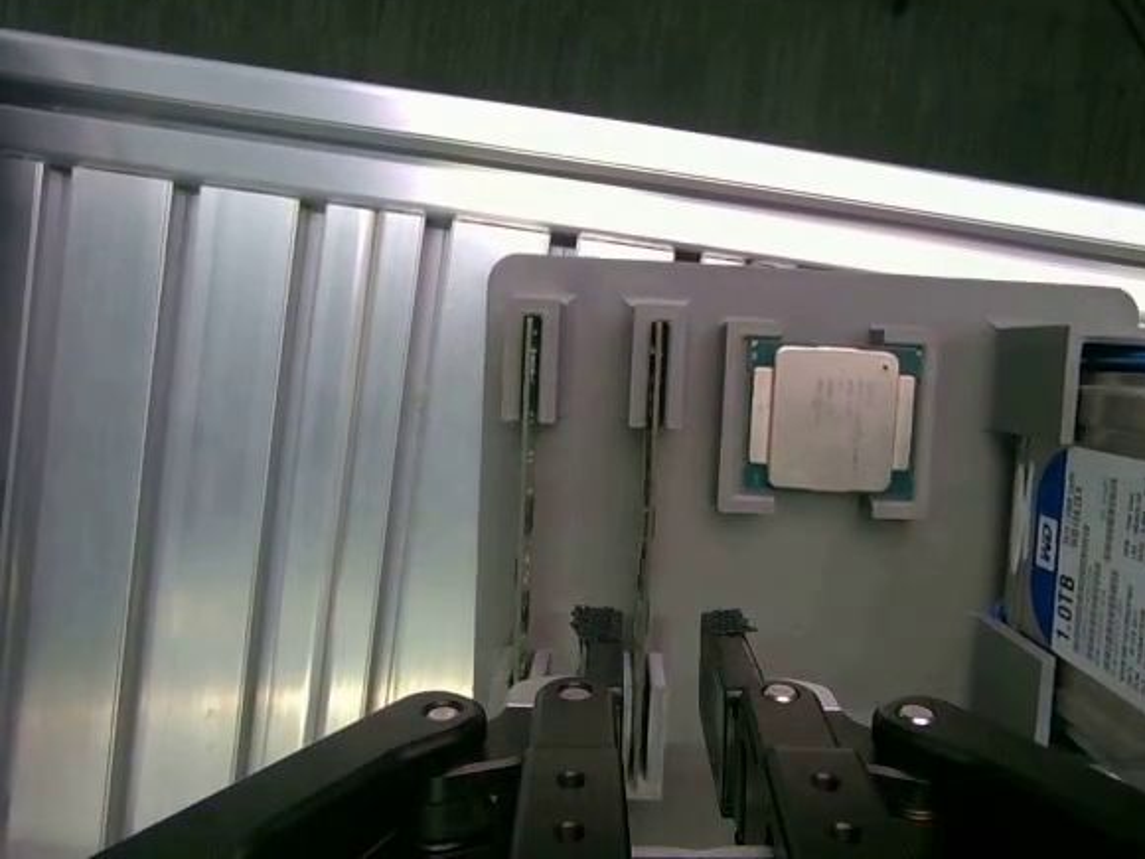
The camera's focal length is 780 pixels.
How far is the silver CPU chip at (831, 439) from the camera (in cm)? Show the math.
Real span ≈ 4.2 cm
Edges: (829, 491), (837, 349)
Span in pixels = √((837 − 829)² + (491 − 349)²) = 142 px
Distance from the camera = focal length × real span / span in pixels = 780 × 4.2 / 142 = 23.1 cm
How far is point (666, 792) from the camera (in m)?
0.247
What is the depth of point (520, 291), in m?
0.241
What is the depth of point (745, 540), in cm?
24.4
